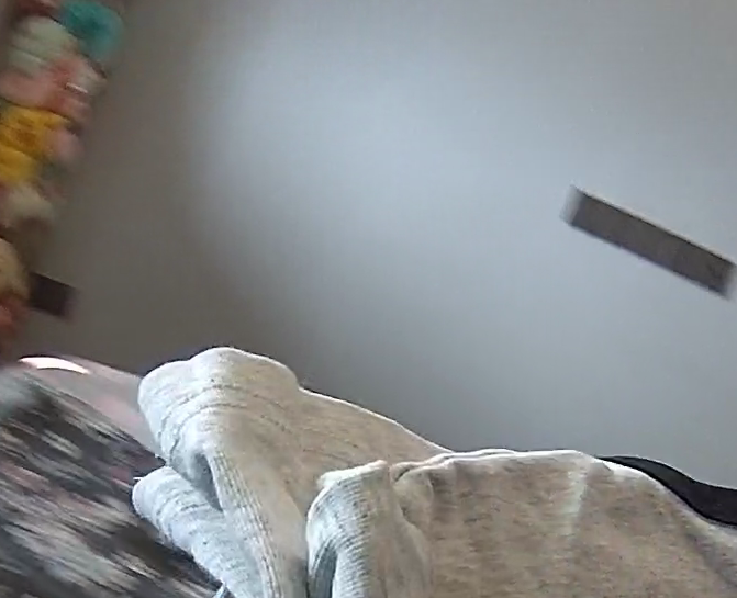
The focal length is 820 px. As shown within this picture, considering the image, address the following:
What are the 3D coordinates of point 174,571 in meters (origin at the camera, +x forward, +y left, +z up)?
(0.385, 0.098, -0.134)

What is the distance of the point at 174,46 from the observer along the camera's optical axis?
186.1 centimetres

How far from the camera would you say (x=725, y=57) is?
1.702 metres

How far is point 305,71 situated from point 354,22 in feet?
0.521

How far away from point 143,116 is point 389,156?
0.590 metres

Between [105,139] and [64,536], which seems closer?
[64,536]

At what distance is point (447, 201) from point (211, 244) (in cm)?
54.4

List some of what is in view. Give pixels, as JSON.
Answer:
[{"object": "dark navy neckband", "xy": [724, 503]}]

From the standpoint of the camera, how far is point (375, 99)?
5.941ft

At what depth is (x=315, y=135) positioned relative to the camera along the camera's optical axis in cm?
183.1

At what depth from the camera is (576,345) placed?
176.2 centimetres

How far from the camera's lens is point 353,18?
71.19 inches

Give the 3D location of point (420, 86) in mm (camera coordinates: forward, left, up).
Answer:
(1797, -115, 480)

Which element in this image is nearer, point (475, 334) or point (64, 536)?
point (64, 536)

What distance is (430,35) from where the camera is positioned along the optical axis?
1.790m

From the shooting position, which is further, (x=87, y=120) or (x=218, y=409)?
(x=87, y=120)

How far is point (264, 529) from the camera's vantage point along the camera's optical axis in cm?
13.2

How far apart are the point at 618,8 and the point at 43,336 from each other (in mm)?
1573
